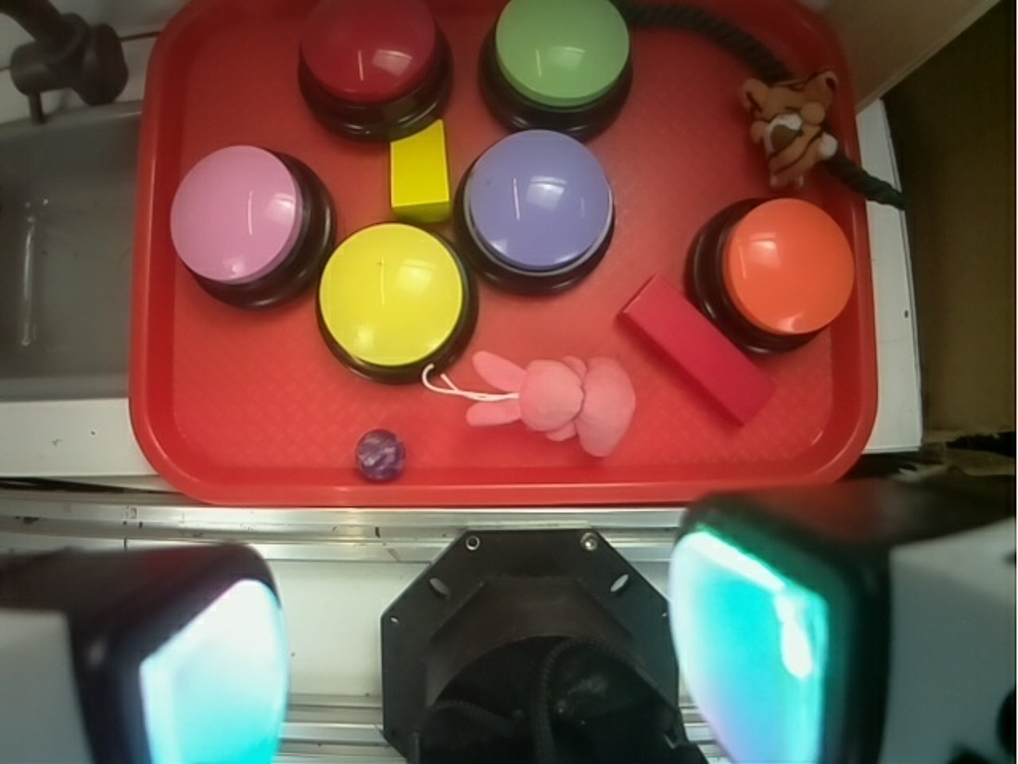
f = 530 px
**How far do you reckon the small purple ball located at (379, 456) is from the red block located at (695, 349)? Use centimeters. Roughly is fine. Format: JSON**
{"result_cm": 17}

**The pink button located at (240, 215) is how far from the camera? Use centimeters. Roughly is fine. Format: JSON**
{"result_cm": 25}

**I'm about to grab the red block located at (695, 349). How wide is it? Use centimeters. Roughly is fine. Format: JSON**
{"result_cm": 3}

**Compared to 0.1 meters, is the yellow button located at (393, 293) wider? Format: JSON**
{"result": false}

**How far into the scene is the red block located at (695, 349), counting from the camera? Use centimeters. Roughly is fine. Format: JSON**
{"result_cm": 28}

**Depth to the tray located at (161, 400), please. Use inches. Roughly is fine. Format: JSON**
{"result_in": 11}

